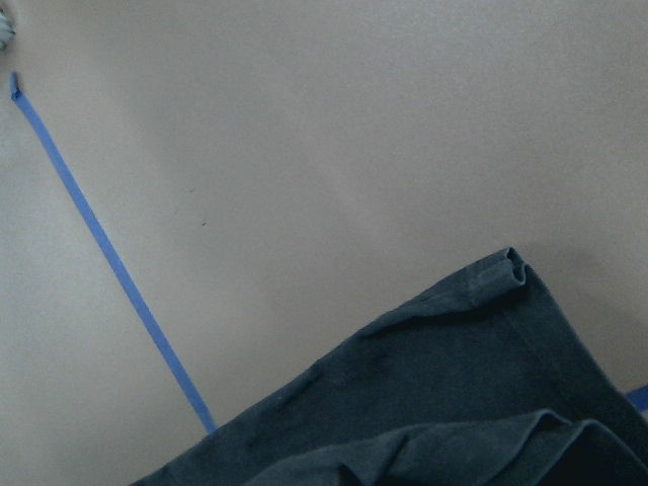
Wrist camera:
Prompt: Measured from the camera, is the spot at pixel column 181, row 115 farther than the spot at pixel column 80, row 420?
Response: no

Prompt: Measured from the camera, is the spot at pixel column 371, row 321 farther than the spot at pixel column 580, row 97?
Response: yes

Prompt: Measured from the camera, is the spot at pixel column 625, row 153 farther than the spot at pixel column 33, row 333?
Response: no

